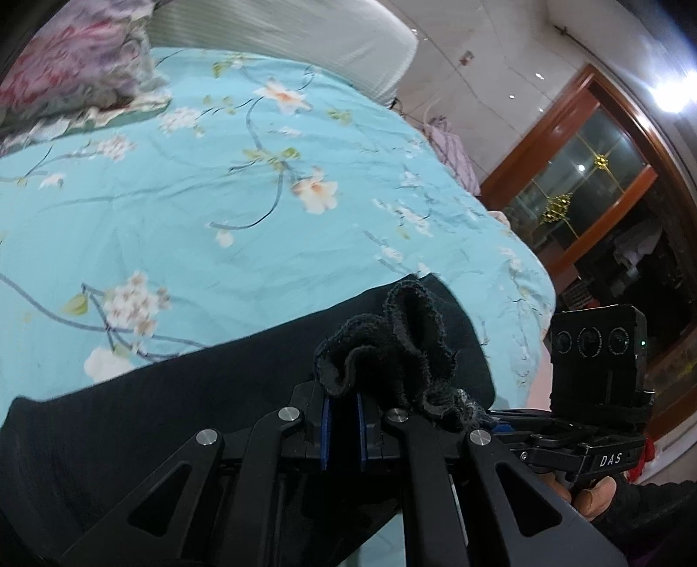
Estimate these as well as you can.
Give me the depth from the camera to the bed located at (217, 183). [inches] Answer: about 7.7in
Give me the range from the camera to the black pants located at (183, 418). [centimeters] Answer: about 8.7cm
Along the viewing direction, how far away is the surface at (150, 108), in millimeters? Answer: about 193mm
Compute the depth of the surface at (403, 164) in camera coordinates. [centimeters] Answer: about 42.3cm
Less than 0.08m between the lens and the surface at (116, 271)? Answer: no
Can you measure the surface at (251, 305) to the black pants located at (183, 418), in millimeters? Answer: about 85mm
